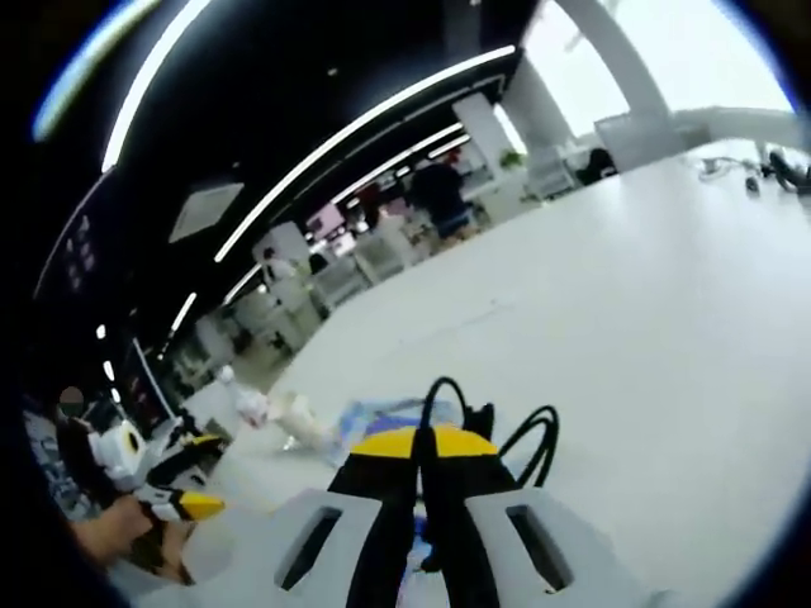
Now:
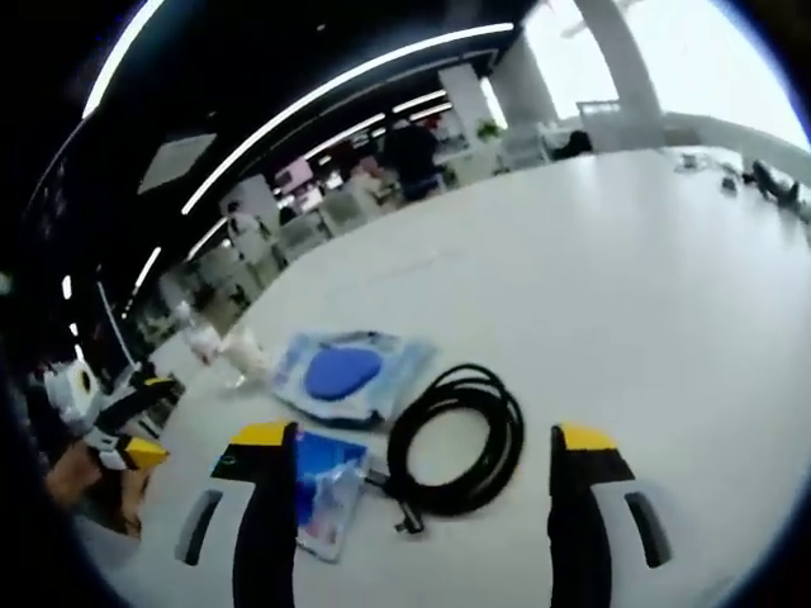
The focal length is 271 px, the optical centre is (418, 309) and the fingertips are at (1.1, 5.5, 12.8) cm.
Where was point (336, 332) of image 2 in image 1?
[390, 400]
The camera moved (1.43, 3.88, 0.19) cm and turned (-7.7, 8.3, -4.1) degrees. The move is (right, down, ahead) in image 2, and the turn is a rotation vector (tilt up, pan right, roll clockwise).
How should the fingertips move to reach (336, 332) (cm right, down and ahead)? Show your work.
Same point in image 1: (390, 400)
Lens distortion: too large to triangulate
Estimated depth ≈ 36.1 cm
Right of the camera ≈ -11.3 cm
Down from the camera ≈ 3.2 cm
From the fingertips = (right, down, depth) - fingertips = (-11.3, 3.2, 36.1) - (1.1, 5.5, 12.8) = (-12.4, -2.3, 23.3) cm
If I closed now, would that point be between the fingertips? no
